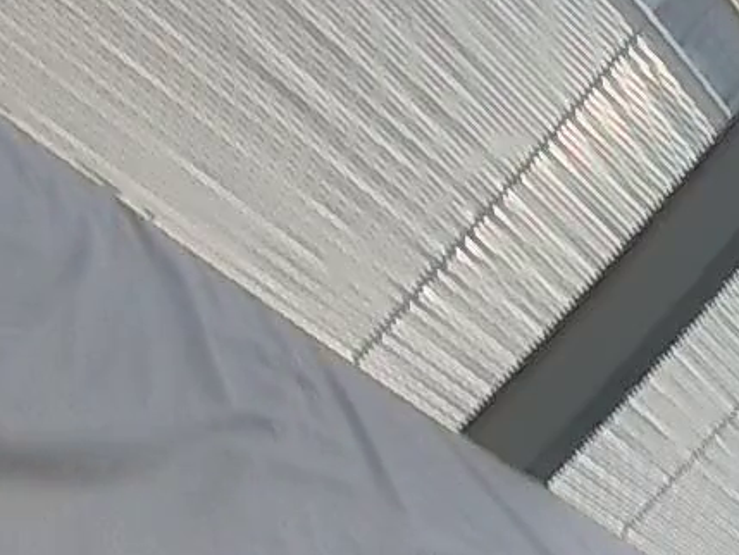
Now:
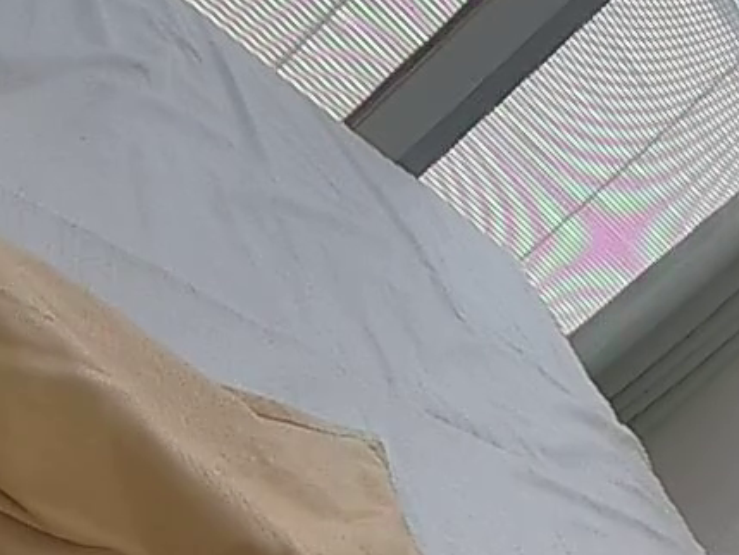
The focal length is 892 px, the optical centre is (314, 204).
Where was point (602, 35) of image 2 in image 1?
[722, 315]
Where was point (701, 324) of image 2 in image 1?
out of view
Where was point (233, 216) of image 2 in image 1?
out of view
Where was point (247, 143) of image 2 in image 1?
[377, 492]
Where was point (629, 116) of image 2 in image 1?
out of view
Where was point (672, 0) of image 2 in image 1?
out of view
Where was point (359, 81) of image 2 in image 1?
[473, 389]
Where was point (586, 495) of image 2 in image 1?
out of view
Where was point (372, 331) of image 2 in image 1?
out of view
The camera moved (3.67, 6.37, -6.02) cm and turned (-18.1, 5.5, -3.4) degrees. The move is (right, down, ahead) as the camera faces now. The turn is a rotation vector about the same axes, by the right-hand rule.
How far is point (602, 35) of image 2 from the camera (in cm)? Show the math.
Match in image 1: (722, 315)
Lens distortion: too large to triangulate
Estimated depth ≈ 153.7 cm
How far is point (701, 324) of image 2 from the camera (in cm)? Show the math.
Match in image 1: out of view, so can't triangulate
Estimated depth ≈ 190.9 cm
